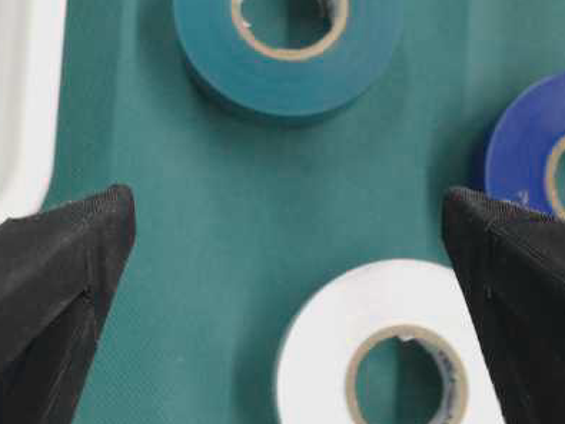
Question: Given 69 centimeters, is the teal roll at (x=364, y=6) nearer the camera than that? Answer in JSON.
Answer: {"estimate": true}

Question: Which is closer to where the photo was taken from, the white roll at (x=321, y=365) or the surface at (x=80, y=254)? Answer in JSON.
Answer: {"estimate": "surface at (x=80, y=254)"}

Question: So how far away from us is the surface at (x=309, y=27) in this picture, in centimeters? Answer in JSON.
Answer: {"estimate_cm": 29.9}

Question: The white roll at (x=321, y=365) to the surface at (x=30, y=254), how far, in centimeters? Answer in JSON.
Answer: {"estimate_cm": 16.1}

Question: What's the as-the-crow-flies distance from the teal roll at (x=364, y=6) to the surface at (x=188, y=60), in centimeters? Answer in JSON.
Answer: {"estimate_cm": 5.8}

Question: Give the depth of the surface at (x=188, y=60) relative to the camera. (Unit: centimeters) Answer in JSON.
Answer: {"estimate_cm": 27.6}

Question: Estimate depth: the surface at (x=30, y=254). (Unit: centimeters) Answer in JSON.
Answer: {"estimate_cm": 12.1}

